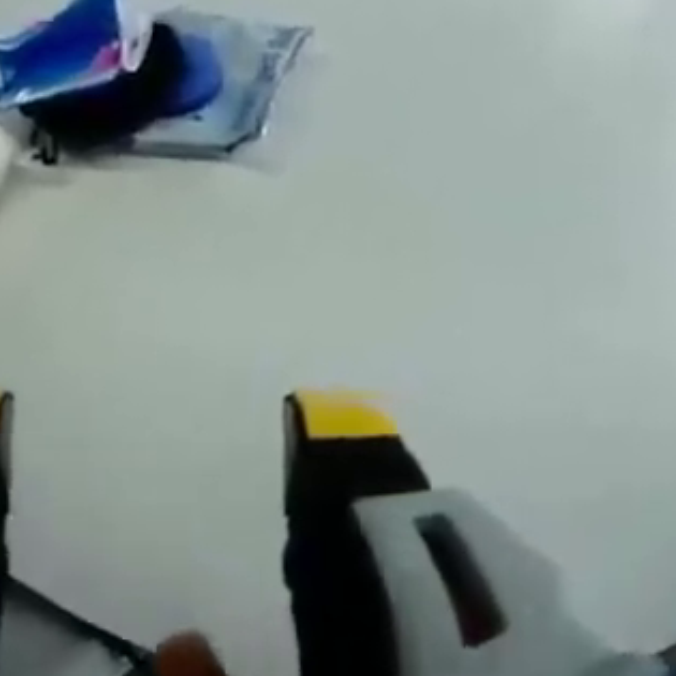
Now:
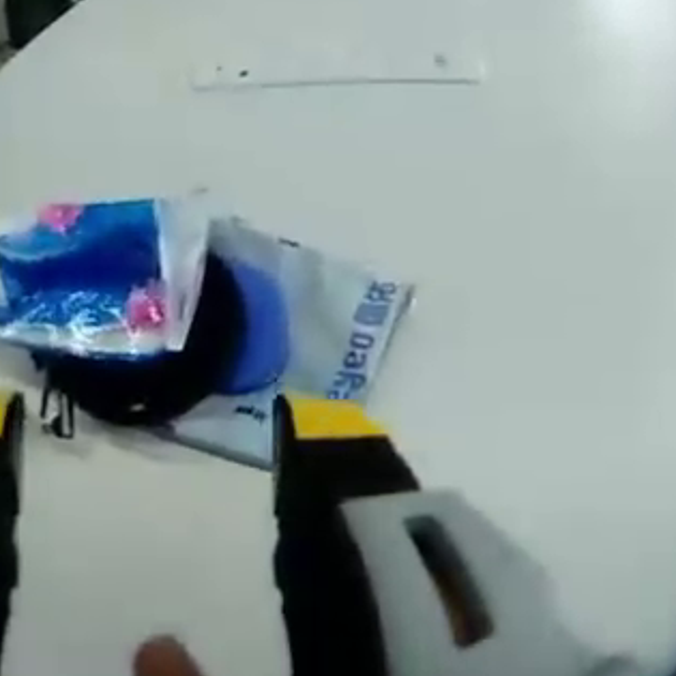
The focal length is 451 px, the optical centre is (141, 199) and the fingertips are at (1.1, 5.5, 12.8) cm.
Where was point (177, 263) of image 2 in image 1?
[130, 17]
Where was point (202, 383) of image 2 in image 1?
[154, 107]
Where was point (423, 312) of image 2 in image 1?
[322, 62]
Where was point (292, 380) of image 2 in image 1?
[222, 96]
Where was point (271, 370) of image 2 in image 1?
[206, 92]
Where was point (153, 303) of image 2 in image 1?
[113, 50]
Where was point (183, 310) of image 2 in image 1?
[136, 47]
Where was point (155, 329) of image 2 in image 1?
[115, 63]
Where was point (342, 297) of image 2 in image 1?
[257, 39]
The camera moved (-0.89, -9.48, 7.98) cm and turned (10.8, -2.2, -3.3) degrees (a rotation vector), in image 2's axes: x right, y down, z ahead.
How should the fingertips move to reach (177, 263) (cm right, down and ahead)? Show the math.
Same point in image 1: (130, 17)
Lens distortion: too large to triangulate
Estimated depth ≈ 21.6 cm
Right of the camera = (x - centre x) * depth / focal length = (177 - 141) * 21.6 / 451 = 1.7 cm
Down from the camera = (y - centre y) * depth / focal length = (263 - 199) * 21.6 / 451 = 3.1 cm
From the fingertips = (right, down, depth) - fingertips = (1.7, 3.1, 21.6) - (1.1, 5.5, 12.8) = (0.6, -2.4, 8.8) cm
If I closed now, would that point be between the fingertips? no
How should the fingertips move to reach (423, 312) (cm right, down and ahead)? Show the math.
Same point in image 1: (322, 62)
Lens distortion: too large to triangulate
Estimated depth ≈ 19.5 cm
Right of the camera ≈ 14.6 cm
Down from the camera ≈ 5.8 cm
From the fingertips = (right, down, depth) - fingertips = (14.6, 5.8, 19.5) - (1.1, 5.5, 12.8) = (13.5, 0.3, 6.7) cm
If I closed now, would that point be between the fingertips? no
